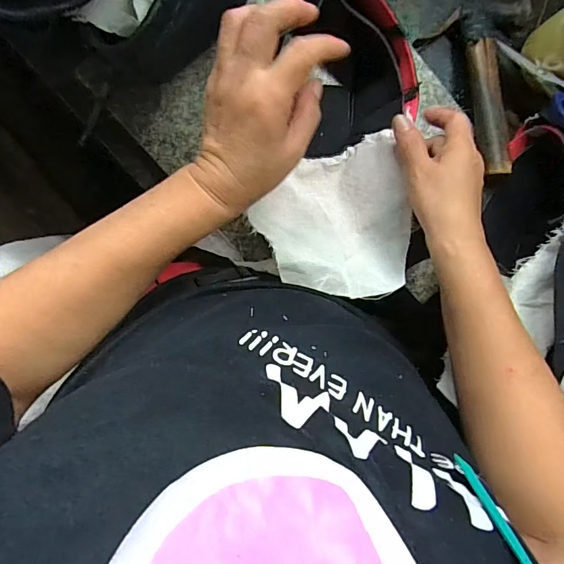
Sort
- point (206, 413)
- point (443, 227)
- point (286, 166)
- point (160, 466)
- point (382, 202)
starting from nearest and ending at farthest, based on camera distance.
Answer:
point (160, 466)
point (206, 413)
point (286, 166)
point (443, 227)
point (382, 202)

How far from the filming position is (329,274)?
36.9 centimetres

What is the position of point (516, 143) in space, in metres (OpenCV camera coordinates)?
(0.237, -0.141, 0.434)

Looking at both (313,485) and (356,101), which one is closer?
(313,485)

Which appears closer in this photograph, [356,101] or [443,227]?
[443,227]

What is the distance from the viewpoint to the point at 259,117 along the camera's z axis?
0.885 feet

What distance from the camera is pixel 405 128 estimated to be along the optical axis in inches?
14.14

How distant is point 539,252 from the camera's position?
0.358 metres

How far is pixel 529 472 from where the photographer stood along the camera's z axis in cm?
27.8

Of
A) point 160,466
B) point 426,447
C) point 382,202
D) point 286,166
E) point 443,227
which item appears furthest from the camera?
point 382,202

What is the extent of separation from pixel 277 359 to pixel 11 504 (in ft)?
0.518

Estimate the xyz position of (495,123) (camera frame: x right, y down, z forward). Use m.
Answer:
(0.212, -0.158, 0.425)

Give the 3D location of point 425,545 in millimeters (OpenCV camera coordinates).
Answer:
(59, 108, 180)

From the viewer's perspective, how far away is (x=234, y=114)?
276 millimetres

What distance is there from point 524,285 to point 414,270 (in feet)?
0.365

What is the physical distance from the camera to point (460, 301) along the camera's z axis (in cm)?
32.7

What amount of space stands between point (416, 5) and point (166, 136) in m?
0.299

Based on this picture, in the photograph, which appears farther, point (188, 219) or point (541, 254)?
point (541, 254)

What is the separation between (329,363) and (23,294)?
19.5 centimetres

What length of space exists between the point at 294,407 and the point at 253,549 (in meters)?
0.073

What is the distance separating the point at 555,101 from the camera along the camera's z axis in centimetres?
40.2

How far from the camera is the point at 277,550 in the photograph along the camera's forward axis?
6.18 inches
